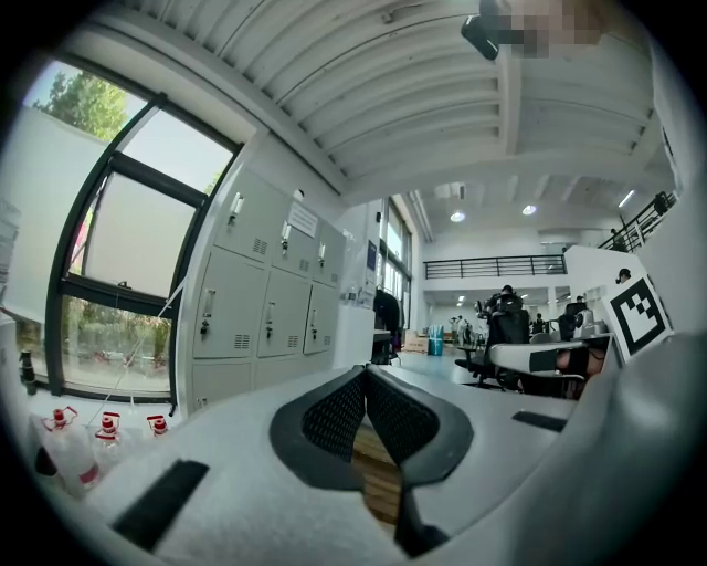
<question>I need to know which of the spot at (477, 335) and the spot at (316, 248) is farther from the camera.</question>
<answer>the spot at (477, 335)</answer>
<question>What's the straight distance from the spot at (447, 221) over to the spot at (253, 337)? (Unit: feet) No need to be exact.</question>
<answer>23 ft</answer>
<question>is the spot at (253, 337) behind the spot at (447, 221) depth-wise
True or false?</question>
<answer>false</answer>
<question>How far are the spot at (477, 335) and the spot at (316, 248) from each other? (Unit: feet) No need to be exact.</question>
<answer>21 ft</answer>
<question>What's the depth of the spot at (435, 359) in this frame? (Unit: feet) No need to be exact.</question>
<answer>12 ft</answer>
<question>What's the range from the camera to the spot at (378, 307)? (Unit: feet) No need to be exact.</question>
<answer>9 ft</answer>
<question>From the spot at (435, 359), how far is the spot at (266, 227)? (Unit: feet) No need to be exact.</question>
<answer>15 ft</answer>
